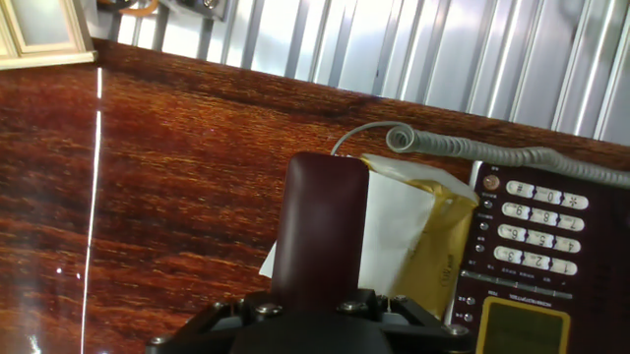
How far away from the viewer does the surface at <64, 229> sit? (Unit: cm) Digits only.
40.7

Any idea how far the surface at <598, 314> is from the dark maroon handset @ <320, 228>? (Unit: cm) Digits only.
31.8

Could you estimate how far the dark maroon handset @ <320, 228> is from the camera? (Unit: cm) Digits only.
16.2

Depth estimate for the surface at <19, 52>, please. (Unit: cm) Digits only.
37.3

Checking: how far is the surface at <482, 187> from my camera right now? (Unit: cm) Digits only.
37.0

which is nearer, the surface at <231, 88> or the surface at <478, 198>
surface at <478, 198>

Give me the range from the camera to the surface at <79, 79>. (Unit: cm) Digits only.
39.4

